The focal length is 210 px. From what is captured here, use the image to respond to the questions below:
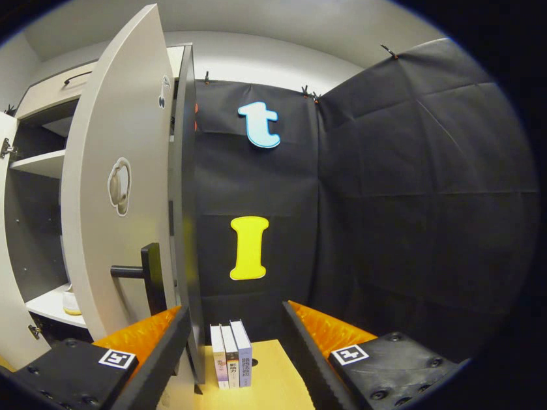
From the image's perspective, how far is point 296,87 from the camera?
3.664 feet

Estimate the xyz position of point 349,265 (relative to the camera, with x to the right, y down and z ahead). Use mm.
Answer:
(346, 294, 854)

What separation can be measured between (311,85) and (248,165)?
0.81 meters

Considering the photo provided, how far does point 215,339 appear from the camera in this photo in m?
0.46

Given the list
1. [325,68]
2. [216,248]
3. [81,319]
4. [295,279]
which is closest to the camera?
[81,319]

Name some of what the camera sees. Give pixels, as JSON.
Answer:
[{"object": "wooden floor", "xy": [261, 402]}]

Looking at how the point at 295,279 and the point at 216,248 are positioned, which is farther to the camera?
the point at 295,279

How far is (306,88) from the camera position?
1107 mm

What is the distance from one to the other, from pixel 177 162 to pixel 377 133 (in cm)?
74.1

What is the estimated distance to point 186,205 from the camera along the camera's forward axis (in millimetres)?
387

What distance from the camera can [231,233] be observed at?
36.15 inches

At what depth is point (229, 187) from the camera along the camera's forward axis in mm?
916

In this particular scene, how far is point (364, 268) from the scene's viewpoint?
773 mm

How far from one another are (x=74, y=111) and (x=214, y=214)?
71.9cm

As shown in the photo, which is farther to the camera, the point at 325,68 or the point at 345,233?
the point at 325,68

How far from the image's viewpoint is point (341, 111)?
35.10 inches

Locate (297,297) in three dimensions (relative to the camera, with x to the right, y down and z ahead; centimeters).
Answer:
(15.5, 57.2, 105.3)

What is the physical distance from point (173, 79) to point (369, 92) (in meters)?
0.77
